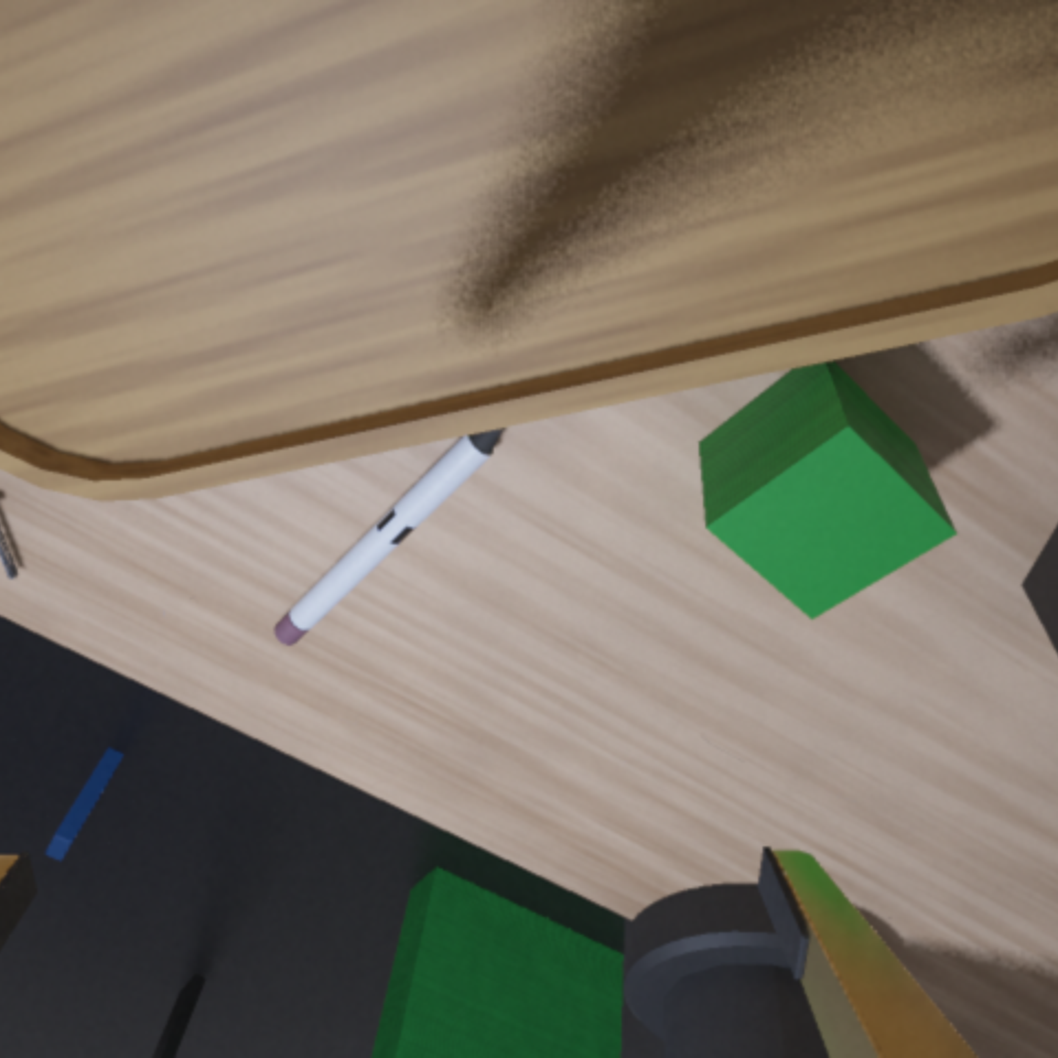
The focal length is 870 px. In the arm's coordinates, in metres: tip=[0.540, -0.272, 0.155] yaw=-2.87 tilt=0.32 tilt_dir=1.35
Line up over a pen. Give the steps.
Pen: pixel (389, 534)
Going straight down, the gripper lands at: (512, 417)
Gap right in the picture ≈ -0.029 m
Gap up in the picture ≈ -0.030 m
Picture right, in the arm's axes = (cos(yaw), sin(yaw)) = (cos(-2.87), sin(-2.87)) = (-0.963, -0.268)
Picture up, in the arm's axes = (-sin(yaw), cos(yaw)) = (0.268, -0.963)
Move = gap right * picture right + gap up * picture up = -0.029 * (-0.963, -0.268) + (-0.030) * (0.268, -0.963) = (0.020, 0.037) m
Target = tip + move = (0.540, -0.272) + (0.020, 0.037) = (0.560, -0.235) m
Distance to move = sqrt(0.020^2 + 0.037^2) = 0.042 m
Already lined up (within 0.02 m)? 0.042 >= 0.02, so no
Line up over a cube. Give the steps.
Cube: pixel (818, 490)
Going straight down, the gripper lands at: (512, 417)
Gap right in the picture ≈ 0.060 m
Gap up in the picture ≈ 0.008 m, ignoring height (the point only appears below the landing spot because of the viewpoint)
Picture right, in the arm's axes = (cos(yaw), sin(yaw)) = (cos(-2.87), sin(-2.87)) = (-0.963, -0.268)
Picture up, in the arm's axes = (-sin(yaw), cos(yaw)) = (0.268, -0.963)
Move = gap right * picture right + gap up * picture up = 0.060 * (-0.963, -0.268) + 0.008 * (0.268, -0.963) = (-0.056, -0.024) m
Target = tip + move = (0.540, -0.272) + (-0.056, -0.024) = (0.484, -0.296) m
Distance to move = sqrt((-0.056)^2 + (-0.024)^2) = 0.061 m
Already lined up (within 0.02 m)? 0.061 >= 0.02, so no
